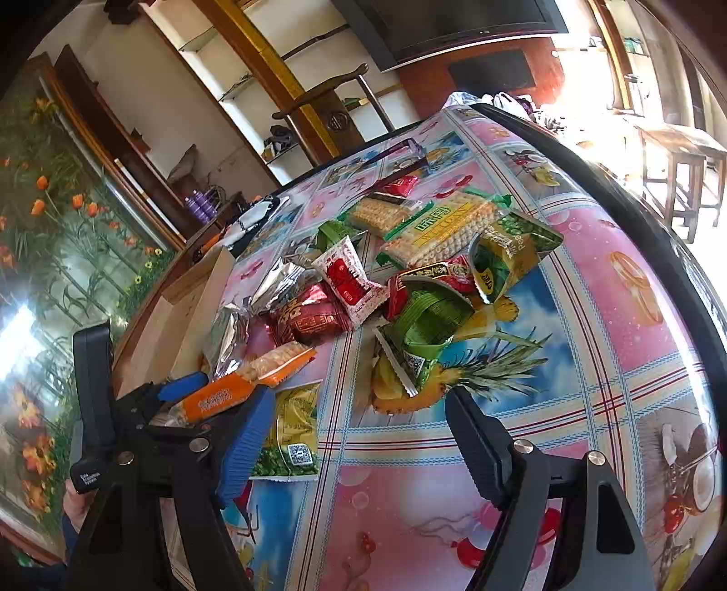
The distance between the lens and the yellow-green packet at pixel (291, 437) is 15 cm.
In this image, the depth of the green cracker pack at pixel (436, 232) is roughly 19 cm.
Of the spot at pixel (478, 136) and the spot at pixel (143, 371), the lower depth value goes to the spot at pixel (478, 136).
